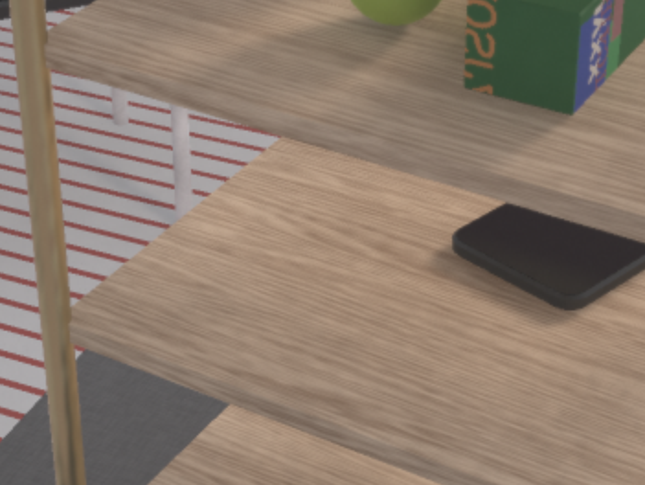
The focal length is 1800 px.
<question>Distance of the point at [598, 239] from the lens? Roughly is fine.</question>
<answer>From the viewpoint of this photo, the point at [598, 239] is 0.81 m away.</answer>
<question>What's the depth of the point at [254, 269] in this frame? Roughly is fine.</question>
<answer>The point at [254, 269] is at a depth of 0.81 m.</answer>
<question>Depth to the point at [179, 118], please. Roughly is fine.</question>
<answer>From the viewpoint of this photo, the point at [179, 118] is 2.82 m away.</answer>
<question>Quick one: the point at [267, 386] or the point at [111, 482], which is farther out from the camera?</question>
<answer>Looking at the point at [111, 482] and the point at [267, 386], the one further back is the point at [111, 482].</answer>
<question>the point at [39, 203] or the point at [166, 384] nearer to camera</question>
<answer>Of the point at [39, 203] and the point at [166, 384], the camera is closer to the point at [39, 203].</answer>
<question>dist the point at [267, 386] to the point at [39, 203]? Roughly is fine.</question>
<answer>Straight-line distance, the point at [267, 386] to the point at [39, 203]: 0.12 m.</answer>
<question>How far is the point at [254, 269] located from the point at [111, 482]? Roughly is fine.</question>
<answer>The point at [254, 269] and the point at [111, 482] are 0.35 m apart.</answer>
